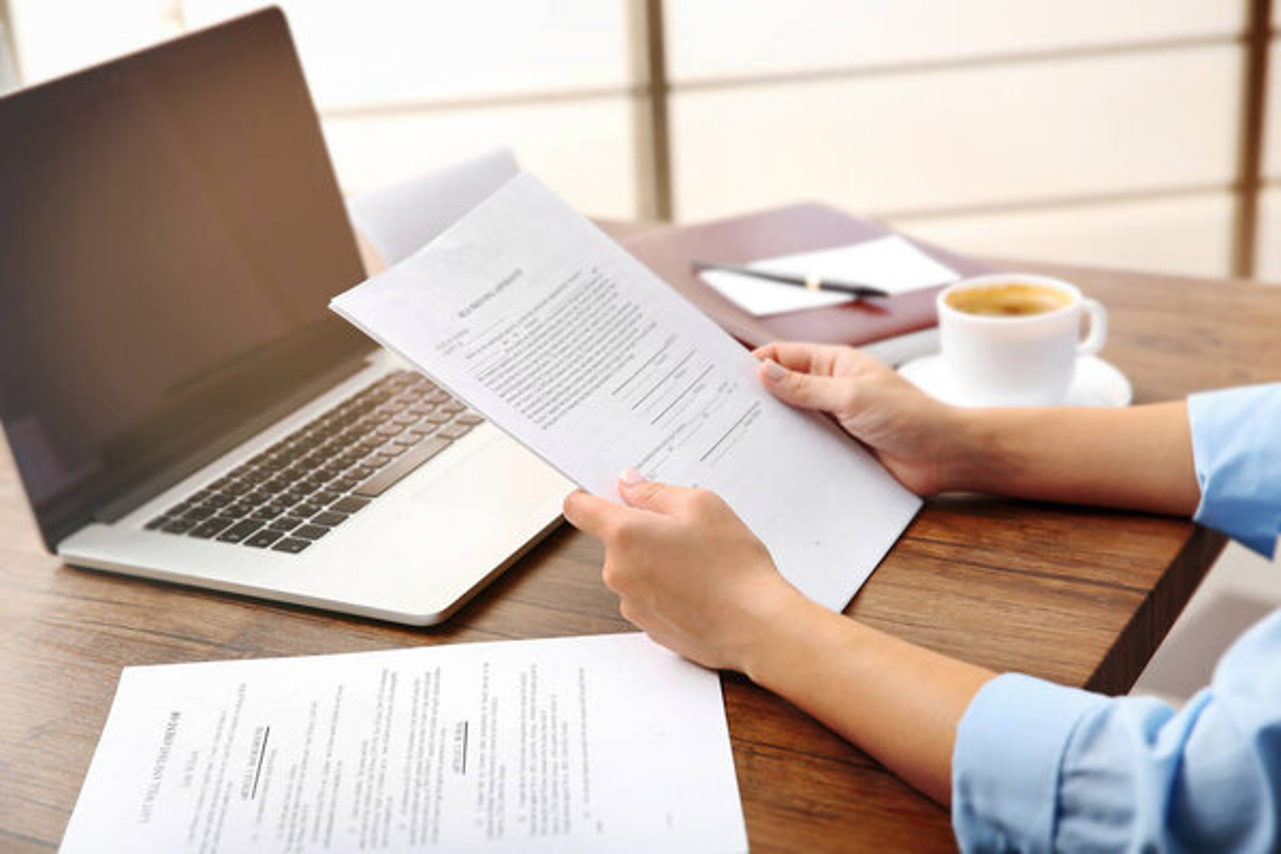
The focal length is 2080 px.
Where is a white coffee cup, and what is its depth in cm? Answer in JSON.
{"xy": [1015, 338], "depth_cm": 119.2}
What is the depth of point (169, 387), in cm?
121.6
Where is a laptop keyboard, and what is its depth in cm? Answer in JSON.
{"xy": [325, 466], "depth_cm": 120.3}
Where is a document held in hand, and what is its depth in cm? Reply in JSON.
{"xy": [626, 381], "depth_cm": 109.3}
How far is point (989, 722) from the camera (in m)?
0.943
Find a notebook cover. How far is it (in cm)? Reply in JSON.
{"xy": [776, 244], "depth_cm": 141.4}
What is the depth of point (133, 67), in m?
1.217
